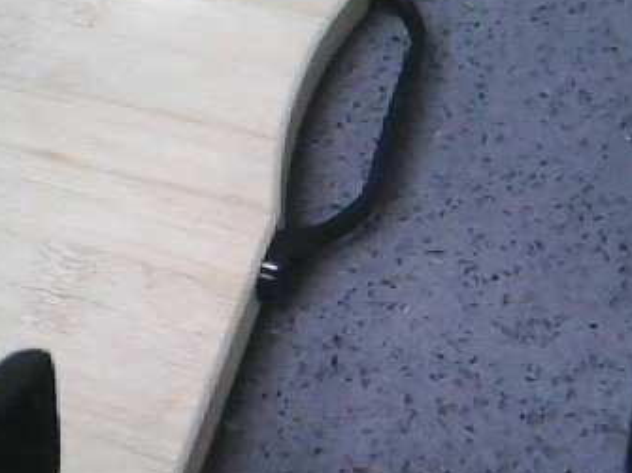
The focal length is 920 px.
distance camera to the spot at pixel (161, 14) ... 10 inches
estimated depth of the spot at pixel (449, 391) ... 8 inches
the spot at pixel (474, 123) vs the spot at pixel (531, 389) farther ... the spot at pixel (474, 123)
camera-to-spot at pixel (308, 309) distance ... 9 inches
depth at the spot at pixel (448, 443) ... 8 inches
